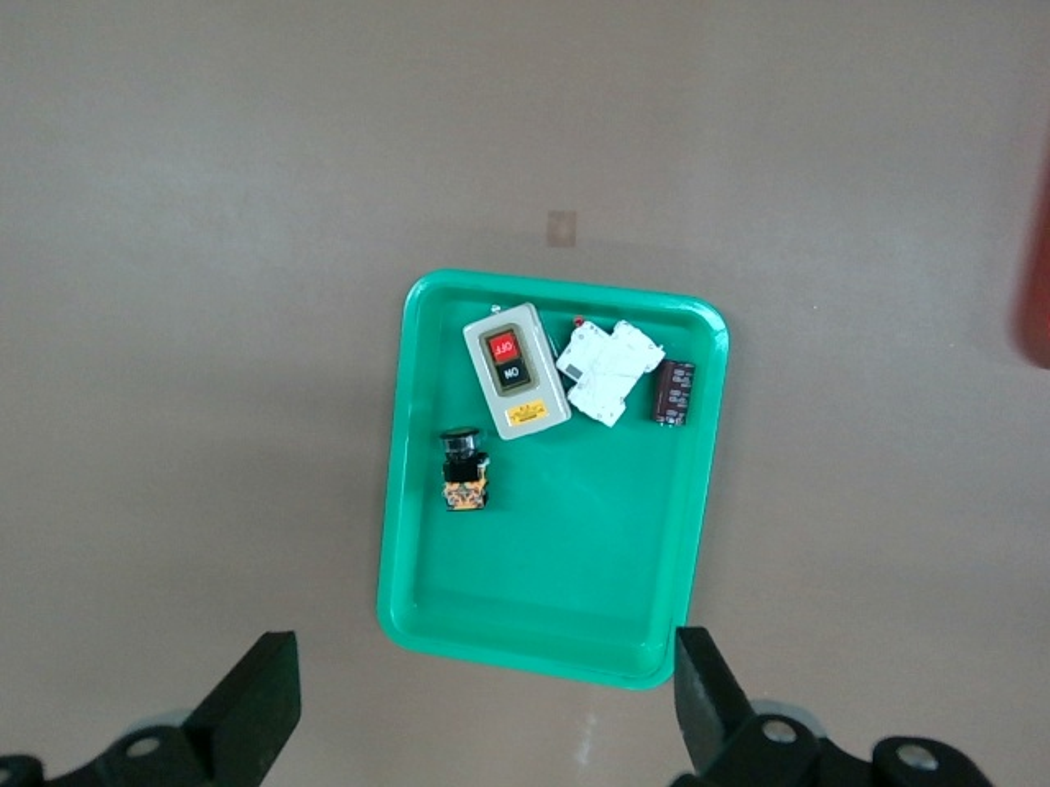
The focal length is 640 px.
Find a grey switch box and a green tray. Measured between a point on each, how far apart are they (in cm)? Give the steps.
Grey switch box: at (512, 374), depth ~ 49.2 cm
Green tray: at (540, 574), depth ~ 56.2 cm
Gap across the image ~ 17.5 cm
Depth gap = 56.2 - 49.2 = 7.0 cm
Total distance = sqrt(gap across the image**2 + depth gap**2) = sqrt(17.5**2 + 7.0**2) = 18.8 cm
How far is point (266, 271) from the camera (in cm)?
56.2
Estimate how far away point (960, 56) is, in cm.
47.2
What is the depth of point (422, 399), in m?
0.54
